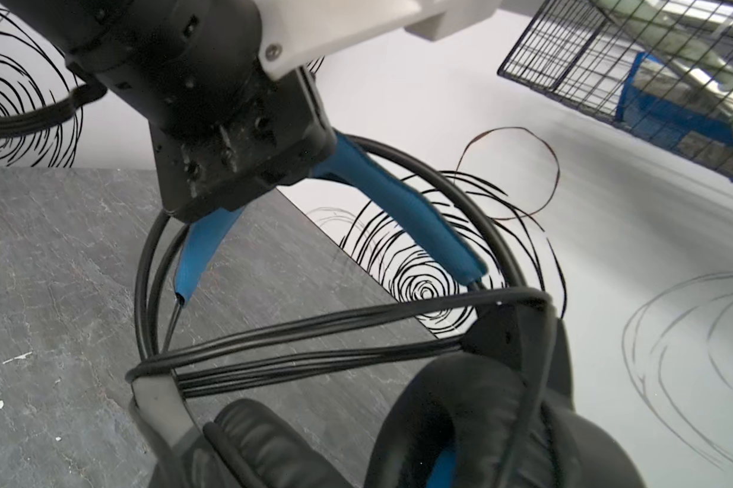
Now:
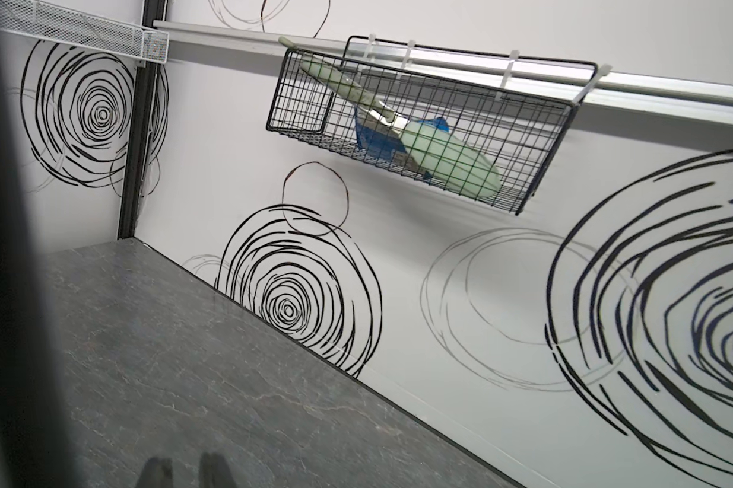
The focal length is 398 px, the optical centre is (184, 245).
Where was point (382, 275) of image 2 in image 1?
[575, 286]
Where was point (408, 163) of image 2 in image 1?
[714, 154]
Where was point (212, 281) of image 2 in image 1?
[338, 240]
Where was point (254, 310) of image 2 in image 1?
[383, 283]
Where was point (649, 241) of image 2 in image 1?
out of view
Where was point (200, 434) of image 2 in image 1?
[320, 401]
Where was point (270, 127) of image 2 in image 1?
[503, 71]
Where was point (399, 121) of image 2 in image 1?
out of view
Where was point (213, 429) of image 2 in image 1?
[334, 399]
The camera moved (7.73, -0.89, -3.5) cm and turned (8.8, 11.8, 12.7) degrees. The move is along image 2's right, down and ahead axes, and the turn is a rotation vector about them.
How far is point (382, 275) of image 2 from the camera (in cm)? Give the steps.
In image 1: (575, 286)
Lens distortion: small
Without the rotation = (575, 286) rotated by (-8.8, -11.8, -12.7) degrees = (448, 270)
Parallax in x = 448 − 382 = 66 px
Pixels from centre = 448 − 184 = 264 px
Depth = (focal length × move right − pixels from centre × move ahead) / parallax = (398 × 7.73 − 264 × (-3.5)) / 66 = (3076.54 − (-924)) / 66 = 4000.54 / 66 = 60.6 cm
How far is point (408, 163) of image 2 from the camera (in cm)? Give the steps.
In image 1: (714, 154)
Lens distortion: small
Without the rotation = (714, 154) rotated by (-8.8, -11.8, -12.7) degrees = (503, 147)
Parallax in x = 503 − 408 = 95 px
Pixels from centre = 503 − 184 = 319 px
Depth = (focal length × move right − pixels from centre × move ahead) / parallax = (398 × 7.73 − 319 × (-3.5)) / 95 = (3076.54 − (-1116.5)) / 95 = 4193.04 / 95 = 44.1 cm
